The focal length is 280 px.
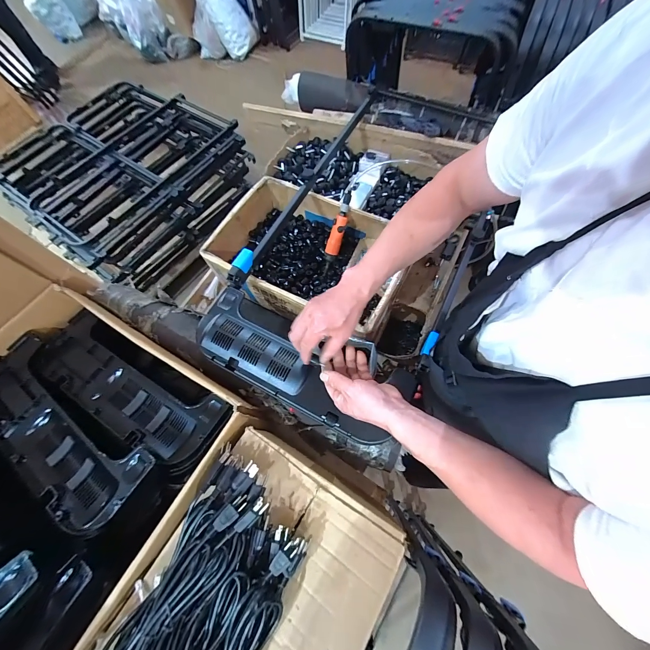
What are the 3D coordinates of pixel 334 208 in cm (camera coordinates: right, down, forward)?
(2.9, -36.0, 87.3)

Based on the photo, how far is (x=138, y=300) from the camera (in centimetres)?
73.5

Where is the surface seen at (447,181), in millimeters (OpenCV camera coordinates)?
(188, -220, 434)

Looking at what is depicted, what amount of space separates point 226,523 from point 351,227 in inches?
31.02

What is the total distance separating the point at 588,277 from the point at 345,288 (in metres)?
0.30

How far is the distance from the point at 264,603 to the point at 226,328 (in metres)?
0.47

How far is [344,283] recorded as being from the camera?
1.560ft

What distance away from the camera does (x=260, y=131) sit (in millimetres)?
1166

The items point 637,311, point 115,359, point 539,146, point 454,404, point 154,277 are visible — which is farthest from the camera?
point 154,277

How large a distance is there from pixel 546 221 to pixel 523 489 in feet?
1.04

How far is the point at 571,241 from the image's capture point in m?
0.26

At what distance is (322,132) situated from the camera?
1024 millimetres

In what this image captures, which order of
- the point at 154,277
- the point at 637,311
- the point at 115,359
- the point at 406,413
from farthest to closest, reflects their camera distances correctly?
1. the point at 154,277
2. the point at 115,359
3. the point at 406,413
4. the point at 637,311

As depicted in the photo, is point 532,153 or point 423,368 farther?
point 423,368

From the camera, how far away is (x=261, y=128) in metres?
1.14

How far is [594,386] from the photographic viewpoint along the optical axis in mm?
232

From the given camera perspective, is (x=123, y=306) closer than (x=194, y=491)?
No

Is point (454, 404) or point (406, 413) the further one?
point (454, 404)

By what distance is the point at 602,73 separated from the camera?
0.22 meters

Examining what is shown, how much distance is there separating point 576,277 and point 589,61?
0.579 feet

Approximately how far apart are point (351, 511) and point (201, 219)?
1766mm

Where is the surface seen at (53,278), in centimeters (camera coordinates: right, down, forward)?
(-64.8, -11.2, 67.3)

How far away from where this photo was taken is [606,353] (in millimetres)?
229
